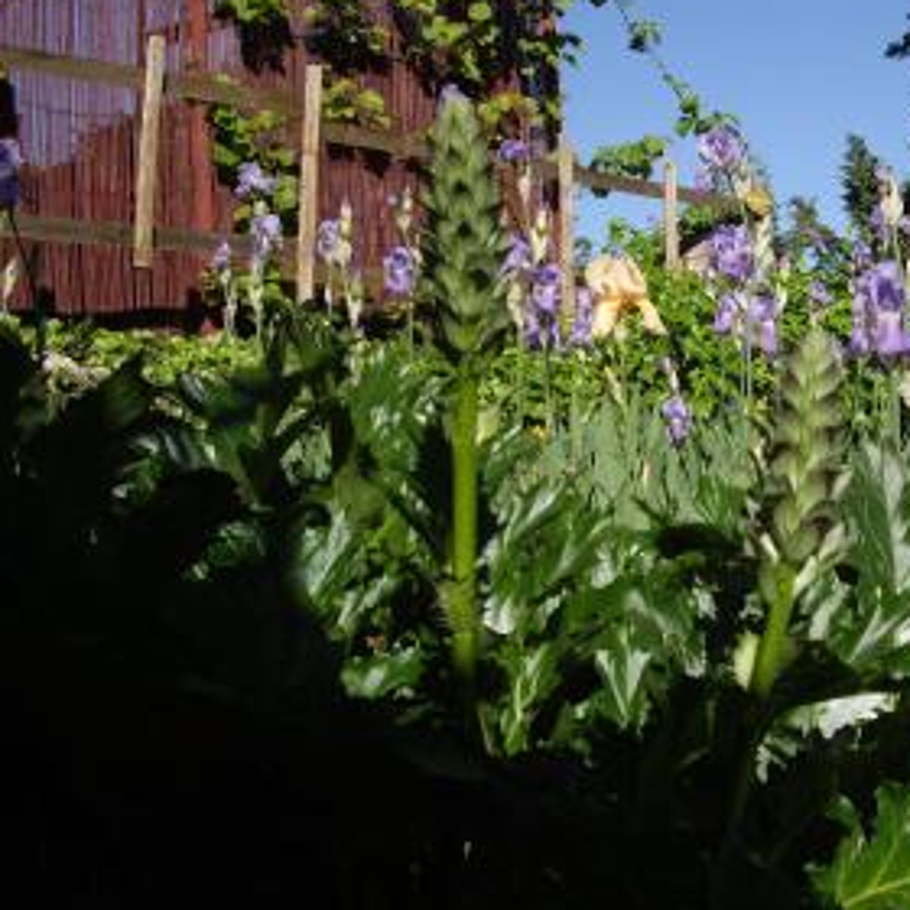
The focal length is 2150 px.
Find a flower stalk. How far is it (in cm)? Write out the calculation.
Pixel: (466, 352)
Edges: (459, 99), (472, 723)
Size in pixels = √((472 − 459)² + (723 − 99)²) = 624 px
True size ≈ 63.7 cm
Distance = focal length × true size / size in pixels = 2150 × 63.7 / 624 = 219.5 cm
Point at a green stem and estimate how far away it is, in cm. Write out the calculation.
Pixel: (466, 531)
Edges: (466, 365), (466, 700)
Size in pixels = 700 − 365 = 335 px
True size ≈ 34.7 cm
Distance = focal length × true size / size in pixels = 2150 × 34.7 / 335 = 222.7 cm
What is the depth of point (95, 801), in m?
2.219
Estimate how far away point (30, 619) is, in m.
2.181
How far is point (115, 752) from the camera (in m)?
2.209
